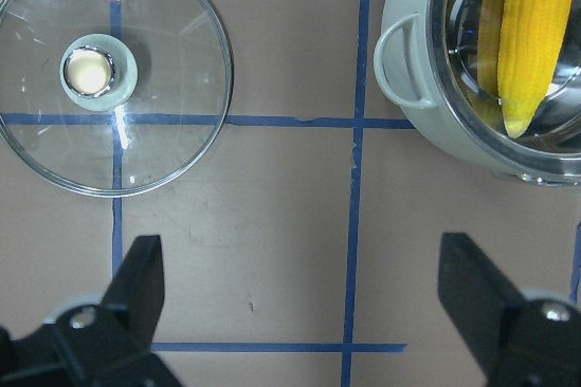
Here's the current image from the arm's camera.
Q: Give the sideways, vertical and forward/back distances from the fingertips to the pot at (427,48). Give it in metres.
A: 0.100 m to the right; 0.056 m up; 0.215 m forward
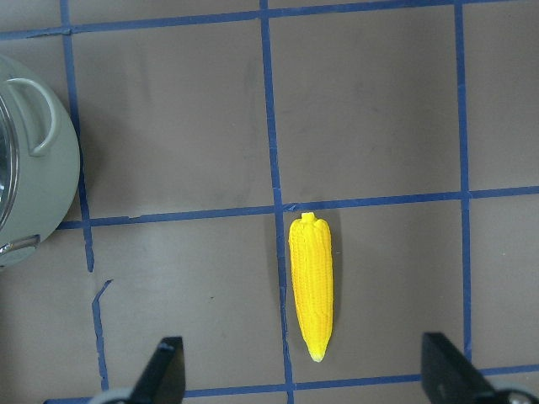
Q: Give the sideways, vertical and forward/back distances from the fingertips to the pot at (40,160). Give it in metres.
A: 0.240 m to the left; 0.076 m up; 0.227 m forward
